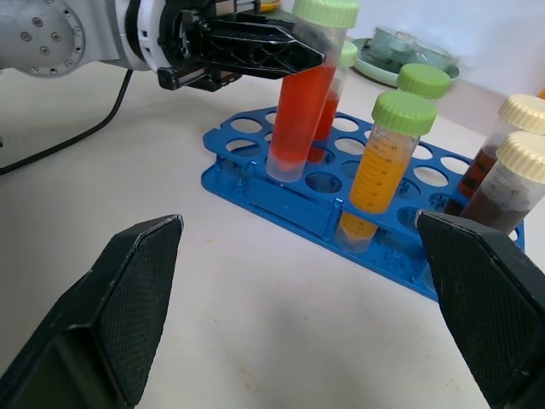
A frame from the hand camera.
Input: Along the viewing direction, how far away is point (247, 209)? Tell me briefly.
Output: Roughly 27.4 centimeters.
Input: Along the viewing direction, how far away is the yellow tube seen at (381, 163)? Tell me briefly.
Output: Roughly 19.9 centimeters.
Input: Along the viewing direction, how far away is the red tube seen at (301, 102)? Tell me briefly.
Output: Roughly 20.7 centimeters.
Input: Along the viewing direction, how far away is point (345, 17)? Tell me briefly.
Output: Roughly 17.1 centimeters.
Input: Along the viewing direction, how far away is point (291, 98)? Tell me briefly.
Output: Roughly 20.7 centimeters.
